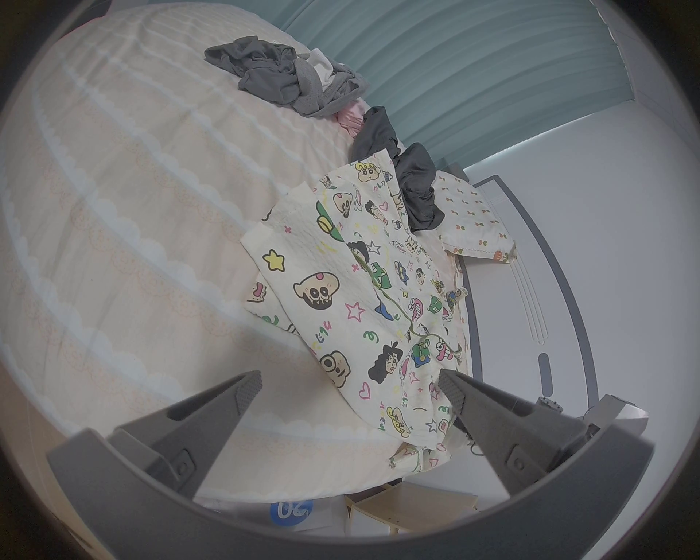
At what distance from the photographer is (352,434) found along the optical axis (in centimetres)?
17.7

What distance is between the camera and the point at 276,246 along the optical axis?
17.5 cm

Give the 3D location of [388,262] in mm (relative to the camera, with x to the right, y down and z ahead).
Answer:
(67, -29, 314)

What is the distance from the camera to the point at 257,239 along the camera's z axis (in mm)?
167

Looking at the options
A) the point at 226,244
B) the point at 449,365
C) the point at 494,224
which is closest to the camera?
the point at 226,244

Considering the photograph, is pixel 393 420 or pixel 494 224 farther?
pixel 494 224

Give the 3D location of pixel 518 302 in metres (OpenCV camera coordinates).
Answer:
(0.701, 0.094, 0.616)

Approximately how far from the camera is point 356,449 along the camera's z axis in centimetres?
17.2

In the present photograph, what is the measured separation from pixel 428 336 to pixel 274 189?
1.203ft

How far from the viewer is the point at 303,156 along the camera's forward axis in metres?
0.27

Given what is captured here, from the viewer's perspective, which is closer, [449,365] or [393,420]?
[393,420]

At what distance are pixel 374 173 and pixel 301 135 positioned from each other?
0.16m

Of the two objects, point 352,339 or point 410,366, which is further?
point 410,366

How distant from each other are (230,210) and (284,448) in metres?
0.23

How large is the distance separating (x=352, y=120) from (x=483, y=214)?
79.5 cm

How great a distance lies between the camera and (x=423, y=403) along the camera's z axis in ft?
0.85

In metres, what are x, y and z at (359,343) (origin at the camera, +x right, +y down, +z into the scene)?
(0.011, 0.072, 0.209)

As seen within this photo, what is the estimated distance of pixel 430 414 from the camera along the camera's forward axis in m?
0.24

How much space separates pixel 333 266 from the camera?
0.624 feet

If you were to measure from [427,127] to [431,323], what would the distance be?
1499 mm

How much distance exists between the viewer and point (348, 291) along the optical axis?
207 millimetres

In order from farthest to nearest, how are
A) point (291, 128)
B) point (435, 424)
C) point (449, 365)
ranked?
1. point (449, 365)
2. point (291, 128)
3. point (435, 424)

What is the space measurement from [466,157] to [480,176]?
0.27 m
